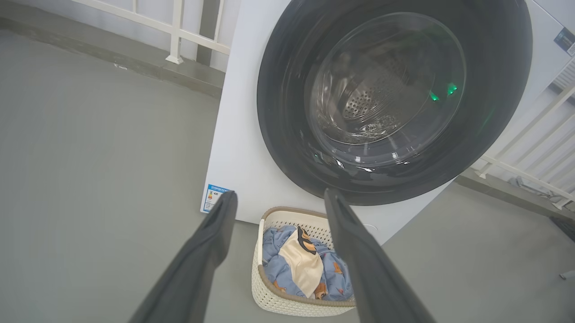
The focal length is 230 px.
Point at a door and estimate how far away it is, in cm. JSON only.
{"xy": [494, 67], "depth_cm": 35.6}
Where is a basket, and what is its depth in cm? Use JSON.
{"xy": [269, 300], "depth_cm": 43.8}
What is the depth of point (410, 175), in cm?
49.0
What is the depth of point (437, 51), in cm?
38.8
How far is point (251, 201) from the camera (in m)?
0.586
